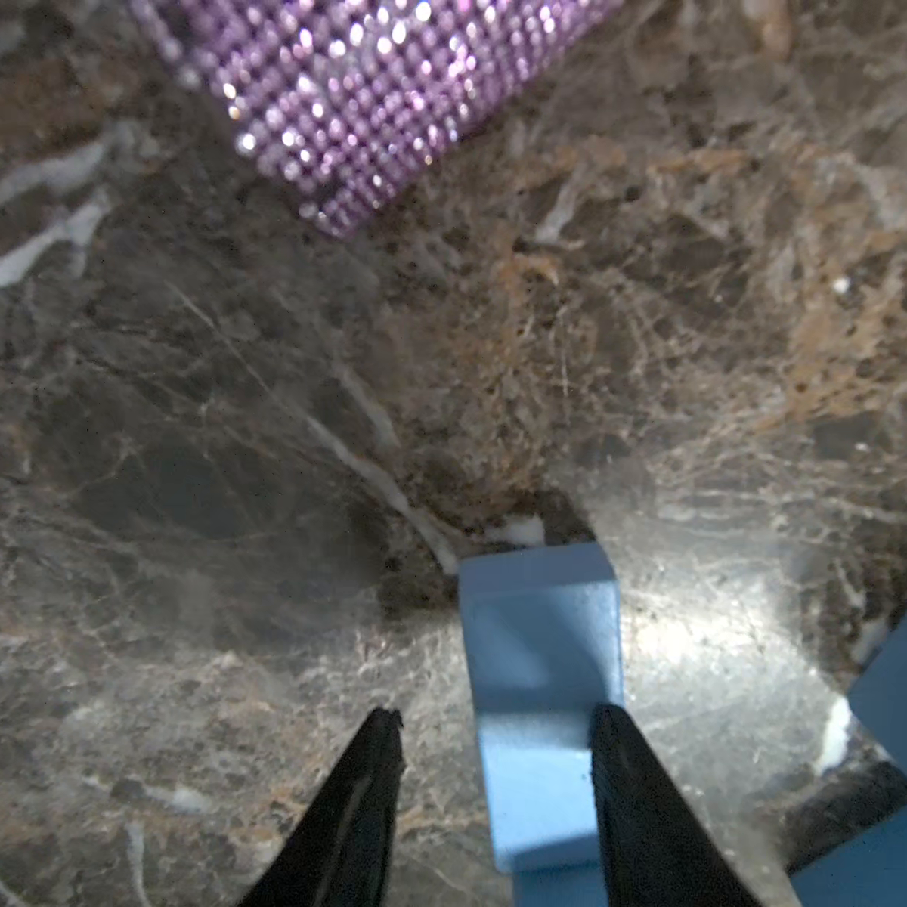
**What would a ruler say the blue block at (537, 599) is, lengthwise, in centimetres?**
6.1 centimeters.

**how wide would u say the blue block at (537, 599) is
I need it in centimetres.**
2.7 centimeters.

**Give me the depth of the blue cube at (905, 864). I need it in centimetres.**
11.0 centimeters.

